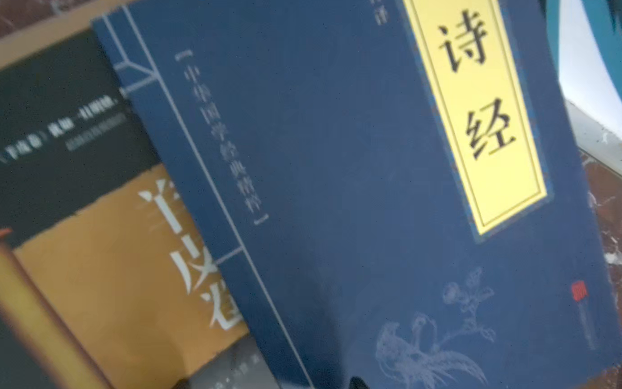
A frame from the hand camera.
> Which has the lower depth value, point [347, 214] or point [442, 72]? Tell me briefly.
Point [347, 214].
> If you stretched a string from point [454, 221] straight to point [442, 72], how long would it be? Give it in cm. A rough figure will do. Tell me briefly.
approx 5 cm
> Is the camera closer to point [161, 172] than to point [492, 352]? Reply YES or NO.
YES
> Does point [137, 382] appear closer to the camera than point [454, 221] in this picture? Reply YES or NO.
YES
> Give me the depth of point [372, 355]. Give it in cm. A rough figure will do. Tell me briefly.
Estimated at 10 cm.
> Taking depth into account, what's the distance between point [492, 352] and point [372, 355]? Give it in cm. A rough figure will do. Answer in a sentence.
It comes to 6 cm.
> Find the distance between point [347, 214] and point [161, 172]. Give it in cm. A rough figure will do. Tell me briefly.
Roughly 6 cm.
